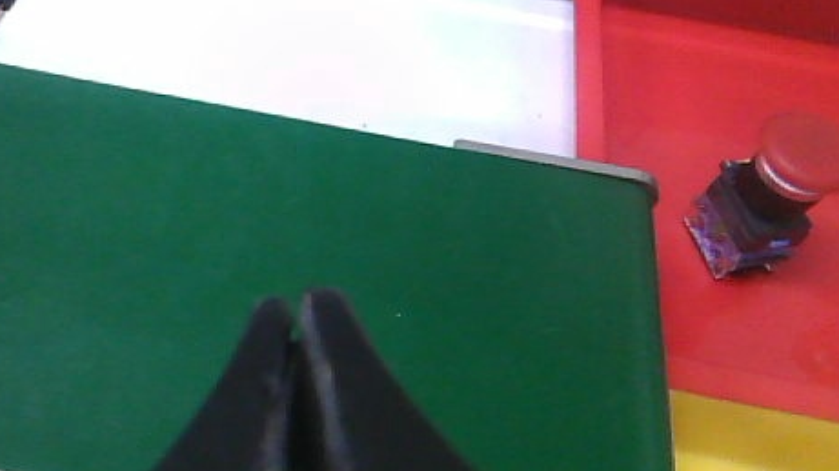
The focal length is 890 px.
Query: The red tray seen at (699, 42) sideways from the fingers: how far in millimeters? Format: JSON Positive means right.
Result: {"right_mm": 218}
Query: Give the along-axis distance from the fingertip plane to the red tray. Measure in millimeters. Format: JSON
Result: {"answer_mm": 366}
